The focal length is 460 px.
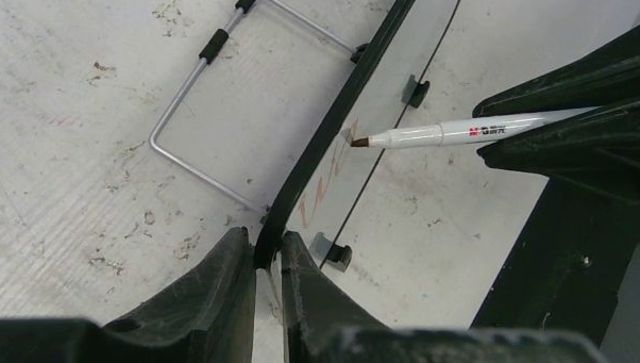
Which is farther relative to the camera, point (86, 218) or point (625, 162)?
point (86, 218)

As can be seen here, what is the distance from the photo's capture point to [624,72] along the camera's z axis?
0.594ft

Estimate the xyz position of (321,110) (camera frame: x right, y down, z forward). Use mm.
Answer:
(0, -57, 370)

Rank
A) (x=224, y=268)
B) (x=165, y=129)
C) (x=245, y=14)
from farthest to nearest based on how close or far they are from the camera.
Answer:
(x=245, y=14)
(x=165, y=129)
(x=224, y=268)

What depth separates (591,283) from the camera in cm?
46.6

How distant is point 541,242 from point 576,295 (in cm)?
6.2

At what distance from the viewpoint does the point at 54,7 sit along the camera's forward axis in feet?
0.982

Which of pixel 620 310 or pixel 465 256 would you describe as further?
pixel 620 310

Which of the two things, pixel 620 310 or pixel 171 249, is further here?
pixel 620 310

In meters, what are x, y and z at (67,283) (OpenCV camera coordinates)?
(-0.158, 0.064, 0.273)

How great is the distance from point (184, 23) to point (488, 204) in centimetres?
30.5

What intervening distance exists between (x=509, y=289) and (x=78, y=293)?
0.355 metres

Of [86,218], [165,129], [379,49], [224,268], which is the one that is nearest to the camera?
[224,268]

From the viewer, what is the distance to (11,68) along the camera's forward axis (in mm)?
281

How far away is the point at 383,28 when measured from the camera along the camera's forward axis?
152 millimetres

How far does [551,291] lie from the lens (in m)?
0.443

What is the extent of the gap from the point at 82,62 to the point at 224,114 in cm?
10.3

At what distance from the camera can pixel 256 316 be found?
1.053 ft

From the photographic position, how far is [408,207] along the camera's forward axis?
0.394 meters

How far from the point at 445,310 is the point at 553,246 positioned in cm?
14.0

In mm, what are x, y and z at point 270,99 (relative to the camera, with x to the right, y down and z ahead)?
(-39, -63, 354)

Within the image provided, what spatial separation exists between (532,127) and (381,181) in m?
0.201

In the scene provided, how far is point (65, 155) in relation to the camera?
286 millimetres
